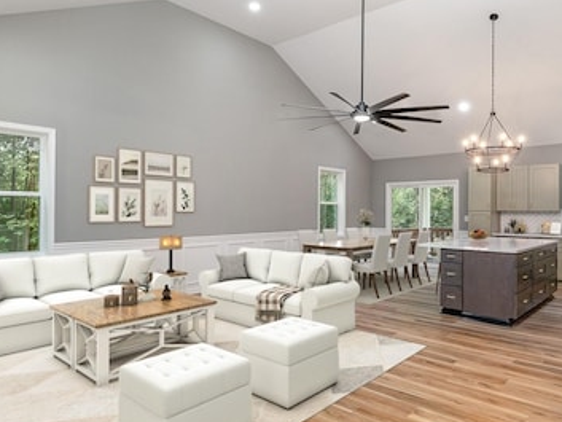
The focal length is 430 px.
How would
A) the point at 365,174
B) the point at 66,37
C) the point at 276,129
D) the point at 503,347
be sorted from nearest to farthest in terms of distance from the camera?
1. the point at 503,347
2. the point at 66,37
3. the point at 276,129
4. the point at 365,174

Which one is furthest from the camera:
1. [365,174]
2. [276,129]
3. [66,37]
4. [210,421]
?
[365,174]

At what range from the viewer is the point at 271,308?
4.46 metres

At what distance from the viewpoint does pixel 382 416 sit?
2708 mm

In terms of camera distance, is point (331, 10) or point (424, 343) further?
point (331, 10)

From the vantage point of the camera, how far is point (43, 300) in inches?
179

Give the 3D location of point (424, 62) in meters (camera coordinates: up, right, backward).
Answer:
(2.46, 2.41, -7.03)

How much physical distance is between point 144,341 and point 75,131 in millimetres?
2985

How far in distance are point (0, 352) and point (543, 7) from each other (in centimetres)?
713

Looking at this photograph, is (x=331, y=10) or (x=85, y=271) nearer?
(x=85, y=271)

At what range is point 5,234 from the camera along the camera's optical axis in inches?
212

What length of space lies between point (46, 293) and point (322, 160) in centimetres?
571

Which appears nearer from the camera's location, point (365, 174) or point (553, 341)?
point (553, 341)

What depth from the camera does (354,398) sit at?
9.78 feet

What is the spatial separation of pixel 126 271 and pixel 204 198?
2015 mm

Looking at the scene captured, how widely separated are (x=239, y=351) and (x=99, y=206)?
11.5 ft

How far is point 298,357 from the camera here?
2908 millimetres

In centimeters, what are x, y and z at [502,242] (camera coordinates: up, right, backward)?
(-45, 312, -575)

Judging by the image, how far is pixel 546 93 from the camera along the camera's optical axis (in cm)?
677

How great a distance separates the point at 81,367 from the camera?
11.9ft

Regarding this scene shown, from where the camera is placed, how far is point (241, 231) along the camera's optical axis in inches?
294

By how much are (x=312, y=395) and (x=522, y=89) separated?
6.37m

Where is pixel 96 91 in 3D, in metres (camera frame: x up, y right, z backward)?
(1.53, -2.34, -5.88)
